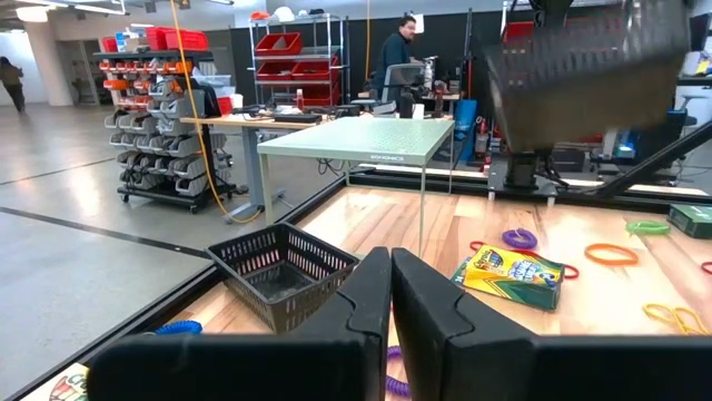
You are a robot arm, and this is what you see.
(1) lateral offset of the black basket at (285,267) from the gripper fingers?
Solution: Left 109 mm.
(2) how much to nudge the hand left or right for the grey-green stand at (402,149)
Solution: Right 42 mm.
(3) From the wrist camera view, how far is the yellow-green crayon box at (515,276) from the fingertips?
Solution: 345 mm.
(4) Determine the axial distance between the fingertips and the grey-green stand at (402,149).
Solution: 345 mm.
(5) What's the approach distance from the fingertips to the black basket at (285,267)?
Solution: 325 mm.
